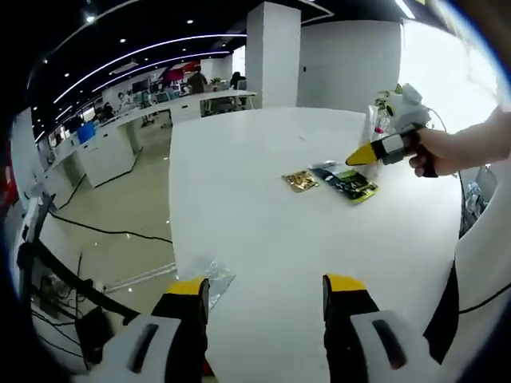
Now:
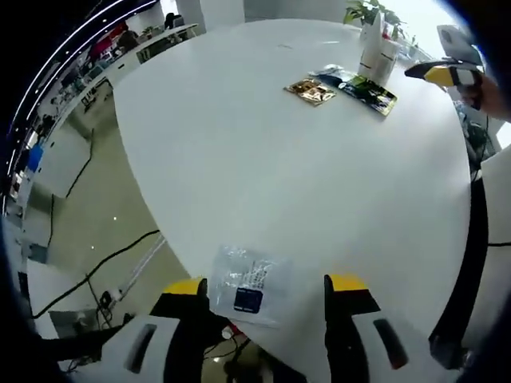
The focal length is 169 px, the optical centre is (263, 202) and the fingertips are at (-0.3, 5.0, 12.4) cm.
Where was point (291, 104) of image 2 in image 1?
[278, 189]
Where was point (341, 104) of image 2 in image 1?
[320, 192]
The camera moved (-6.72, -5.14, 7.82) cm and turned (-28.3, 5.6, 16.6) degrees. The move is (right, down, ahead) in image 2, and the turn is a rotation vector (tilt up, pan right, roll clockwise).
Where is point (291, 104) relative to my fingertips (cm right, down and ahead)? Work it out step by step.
In image 1: (278, 189)
Lens distortion: too large to triangulate
Depth by eye ≈ 20.4 cm
Right of the camera ≈ 3.9 cm
Down from the camera ≈ -13.6 cm
From the fingertips = (right, down, depth) − fingertips = (3.9, -13.6, 20.4) − (-0.3, 5.0, 12.4) = (4.2, -18.6, 8.0) cm
Is that point where the fingertips would close? no
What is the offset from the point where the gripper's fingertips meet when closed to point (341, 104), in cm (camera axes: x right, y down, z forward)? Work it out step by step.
In image 1: (320, 192)
Lens distortion: too large to triangulate
Depth by eye ≈ 20.5 cm
Right of the camera ≈ 11.9 cm
Down from the camera ≈ -15.0 cm
From the fingertips = (right, down, depth) − fingertips = (11.9, -15.0, 20.5) − (-0.3, 5.0, 12.4) = (12.2, -20.0, 8.1) cm
Is that point where the fingertips would close? no
